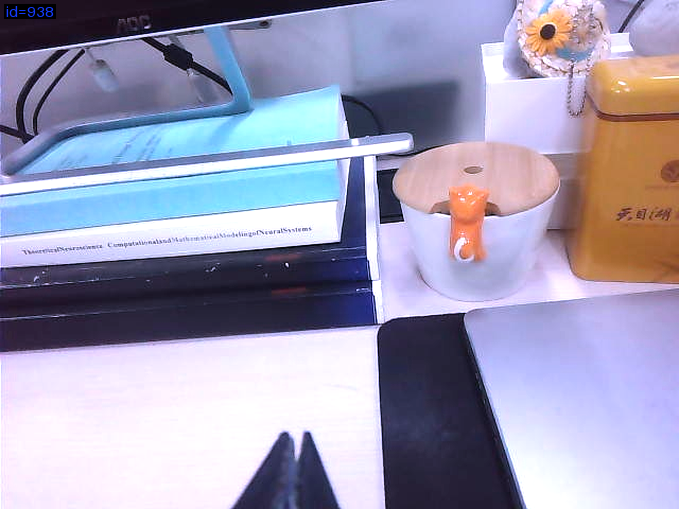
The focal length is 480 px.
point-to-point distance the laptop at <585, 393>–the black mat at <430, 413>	7.7 centimeters
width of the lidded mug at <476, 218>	8.8 centimeters
